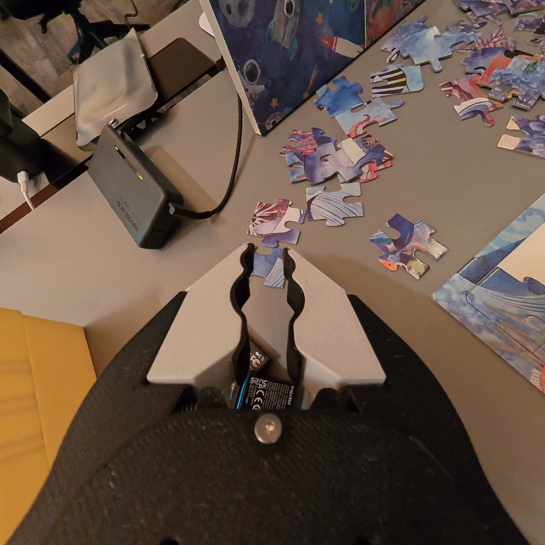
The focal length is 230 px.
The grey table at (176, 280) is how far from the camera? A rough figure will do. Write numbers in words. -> Twenty-one centimetres
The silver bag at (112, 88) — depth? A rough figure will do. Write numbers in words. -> Twenty-nine centimetres
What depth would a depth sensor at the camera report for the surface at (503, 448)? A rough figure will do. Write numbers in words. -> Thirteen centimetres
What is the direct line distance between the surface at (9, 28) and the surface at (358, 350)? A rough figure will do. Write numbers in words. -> Four hundred centimetres
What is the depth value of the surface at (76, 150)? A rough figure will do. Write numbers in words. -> Twenty-nine centimetres
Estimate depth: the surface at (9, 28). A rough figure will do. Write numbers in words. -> Two hundred fifteen centimetres
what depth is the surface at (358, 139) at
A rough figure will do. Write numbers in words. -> Twenty-two centimetres
